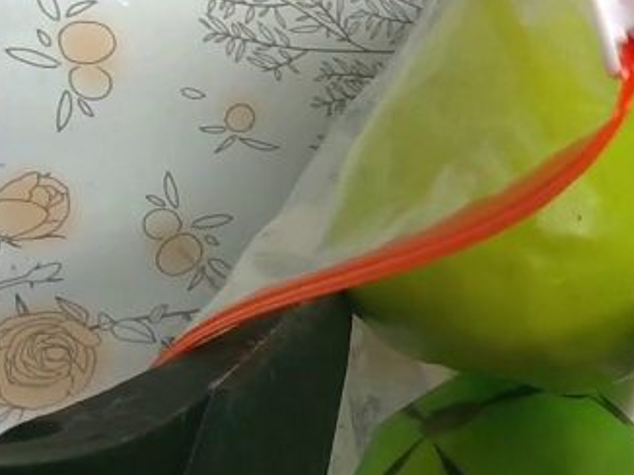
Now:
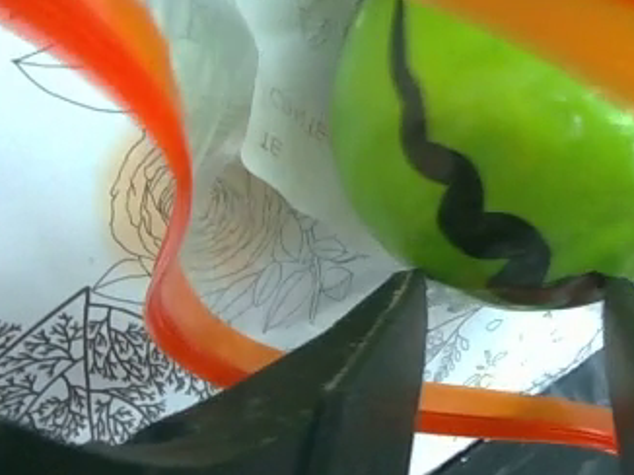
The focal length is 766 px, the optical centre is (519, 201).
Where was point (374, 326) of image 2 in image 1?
on the gripper
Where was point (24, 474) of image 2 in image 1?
on the gripper
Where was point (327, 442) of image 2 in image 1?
on the gripper
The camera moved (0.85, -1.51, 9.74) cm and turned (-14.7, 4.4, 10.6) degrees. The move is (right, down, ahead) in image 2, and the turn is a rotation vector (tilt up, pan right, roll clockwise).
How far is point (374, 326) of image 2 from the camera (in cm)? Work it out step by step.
Match in image 1: it moves with the camera, so can't triangulate
Depth by eye ≈ 11.2 cm
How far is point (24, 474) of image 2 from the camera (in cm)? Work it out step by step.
Match in image 1: it moves with the camera, so can't triangulate
Depth by eye ≈ 3.4 cm
